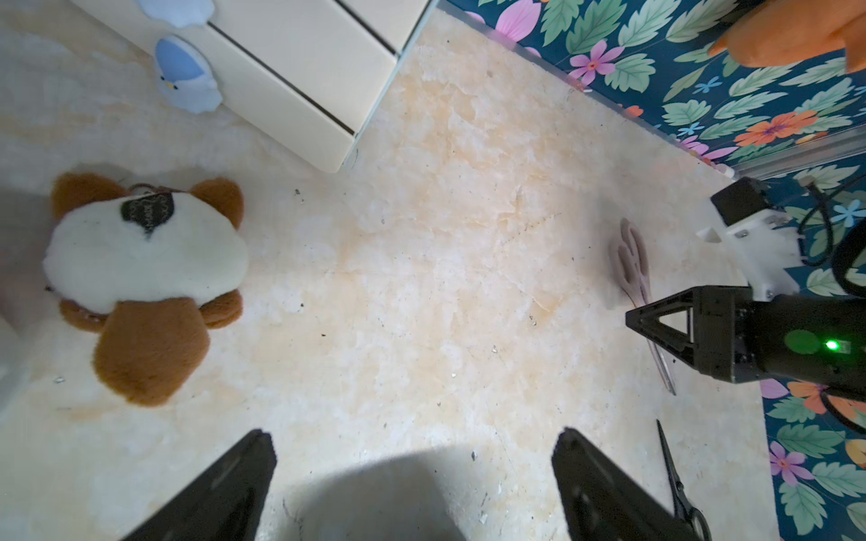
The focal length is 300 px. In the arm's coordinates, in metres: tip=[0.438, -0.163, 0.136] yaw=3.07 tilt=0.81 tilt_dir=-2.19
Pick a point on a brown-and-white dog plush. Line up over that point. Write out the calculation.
Brown-and-white dog plush: at (145, 258)
Where the gripper would land: (332, 389)
Offset right in the picture ~ -0.093 m
Offset up in the picture ~ 0.064 m
Picture right, in the arm's axes = (cos(yaw), sin(yaw)) = (cos(3.07), sin(3.07)) = (-0.997, 0.072)
Picture up, in the arm's axes = (-sin(yaw), cos(yaw)) = (-0.072, -0.997)
Move = offset right * picture right + offset up * picture up = -0.093 * (-0.997, 0.072) + 0.064 * (-0.072, -0.997) = (0.088, -0.071) m
Goal = tip + move = (0.438, -0.163) + (0.088, -0.071) = (0.526, -0.234) m
Length of the move = sqrt(0.088**2 + (-0.071)**2) = 0.113 m
Already lined up (within 0.02 m)? 0.113 >= 0.02, so no
